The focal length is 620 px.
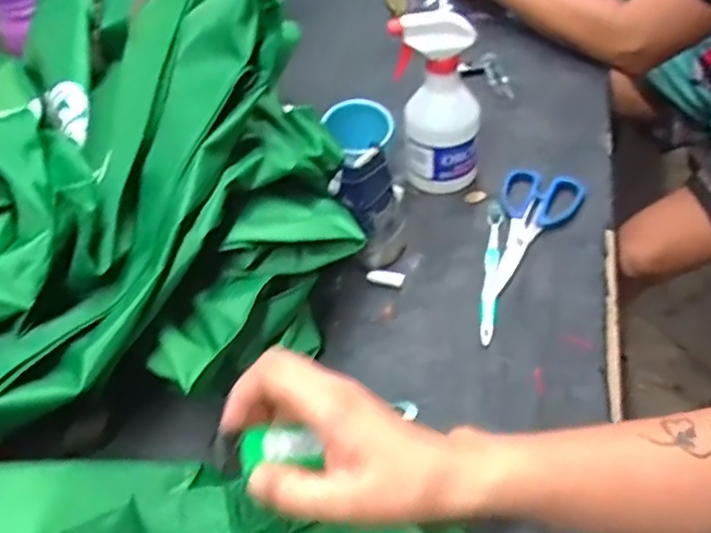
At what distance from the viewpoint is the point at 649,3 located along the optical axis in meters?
0.820

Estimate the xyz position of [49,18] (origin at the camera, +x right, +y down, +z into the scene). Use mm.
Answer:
(-317, -258, 641)

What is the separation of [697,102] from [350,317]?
830 mm

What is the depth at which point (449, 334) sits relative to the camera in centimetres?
55.2

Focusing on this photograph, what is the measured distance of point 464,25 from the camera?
581mm

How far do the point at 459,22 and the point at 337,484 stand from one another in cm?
44.9

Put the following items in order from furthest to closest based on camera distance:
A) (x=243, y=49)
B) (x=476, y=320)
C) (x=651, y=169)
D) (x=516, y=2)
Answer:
(x=651, y=169)
(x=516, y=2)
(x=476, y=320)
(x=243, y=49)

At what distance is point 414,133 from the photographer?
0.645m

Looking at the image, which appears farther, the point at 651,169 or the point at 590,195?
the point at 651,169

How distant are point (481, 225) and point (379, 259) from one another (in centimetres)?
11.7

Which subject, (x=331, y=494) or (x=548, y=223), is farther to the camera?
(x=548, y=223)

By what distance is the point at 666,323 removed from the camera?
5.049 ft

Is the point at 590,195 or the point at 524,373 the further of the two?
the point at 590,195

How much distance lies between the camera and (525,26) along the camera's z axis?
2.981ft

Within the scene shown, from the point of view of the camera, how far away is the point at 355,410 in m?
0.308

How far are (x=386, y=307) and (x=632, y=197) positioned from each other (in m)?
0.831

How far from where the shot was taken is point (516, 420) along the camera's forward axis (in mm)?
500

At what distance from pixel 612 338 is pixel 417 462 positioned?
0.302m

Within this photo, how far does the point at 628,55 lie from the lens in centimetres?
81.3

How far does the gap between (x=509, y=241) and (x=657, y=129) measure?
73.5cm

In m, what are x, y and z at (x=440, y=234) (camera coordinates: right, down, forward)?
(0.087, -0.033, 0.632)

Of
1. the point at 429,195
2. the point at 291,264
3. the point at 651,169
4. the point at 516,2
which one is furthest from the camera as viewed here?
the point at 651,169

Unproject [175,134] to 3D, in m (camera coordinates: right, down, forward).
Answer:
(-0.128, -0.094, 0.438)
